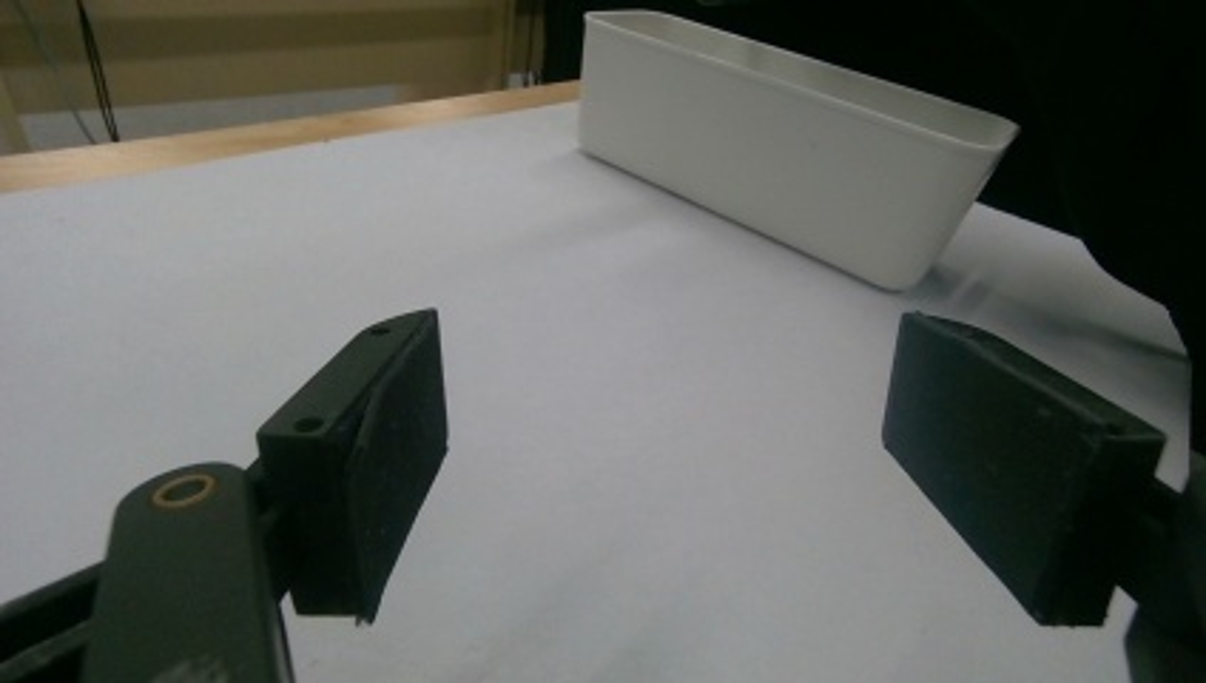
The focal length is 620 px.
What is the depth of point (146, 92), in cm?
122.8
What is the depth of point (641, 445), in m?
0.239
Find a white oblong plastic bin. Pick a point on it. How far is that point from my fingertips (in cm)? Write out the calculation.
Where the fingertips would meet: pixel (657, 352), depth ≈ 11.2 cm
White oblong plastic bin: pixel (840, 160), depth ≈ 34.9 cm
Ahead = object depth - fingertip depth = 34.9 - 11.2 = 23.7 cm
Right of the fingertips ≈ 12.5 cm
Down from the fingertips ≈ -10.5 cm
Distance = √(ahead² + right² + down²) = √(23.7² + 12.5² + (-10.5)²) = 28.8 cm
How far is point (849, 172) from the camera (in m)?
0.349
